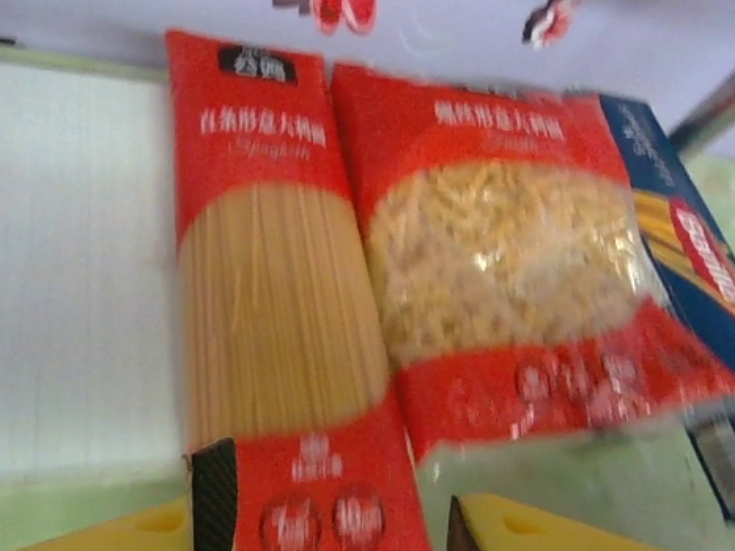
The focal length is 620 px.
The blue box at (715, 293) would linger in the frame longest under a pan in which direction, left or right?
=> Right
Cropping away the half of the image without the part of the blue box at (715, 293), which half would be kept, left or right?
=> Right
